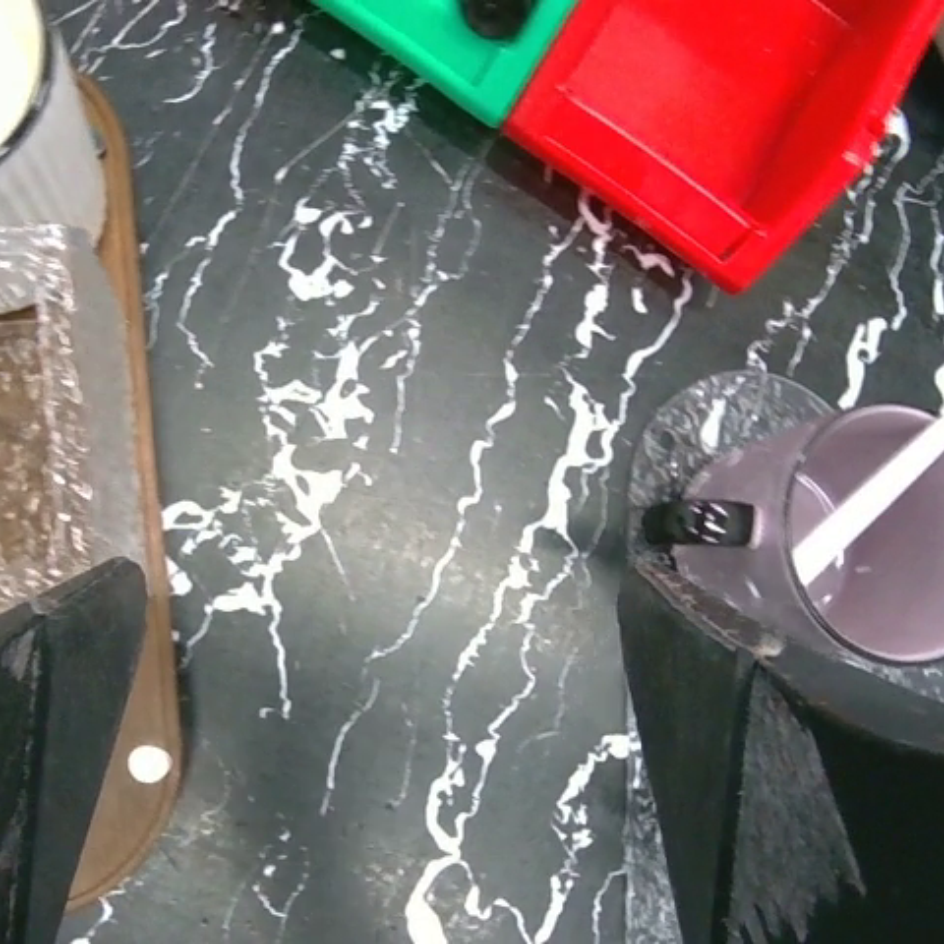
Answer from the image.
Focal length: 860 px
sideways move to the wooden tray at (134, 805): left 3 inches
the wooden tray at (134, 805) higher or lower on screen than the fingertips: lower
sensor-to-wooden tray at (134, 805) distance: 11 inches
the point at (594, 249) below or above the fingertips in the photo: above
